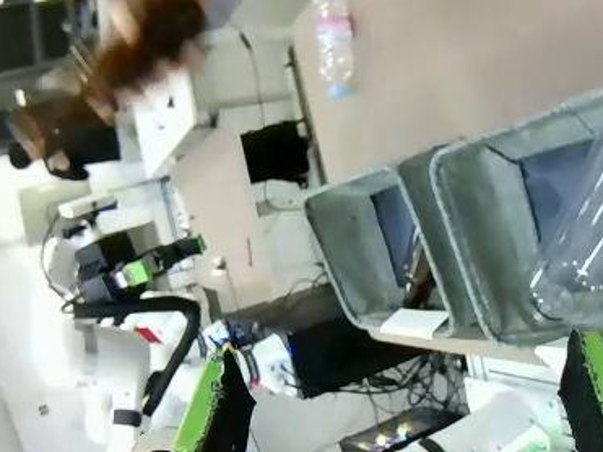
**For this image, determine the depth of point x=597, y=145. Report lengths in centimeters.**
50.6 cm

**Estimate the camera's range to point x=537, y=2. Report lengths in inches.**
21.0 in

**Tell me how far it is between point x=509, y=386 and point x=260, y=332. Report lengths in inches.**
48.5 in

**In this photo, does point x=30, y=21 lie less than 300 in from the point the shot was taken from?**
yes

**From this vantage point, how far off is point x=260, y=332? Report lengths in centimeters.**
205.5 cm

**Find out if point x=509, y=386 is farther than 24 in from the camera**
yes

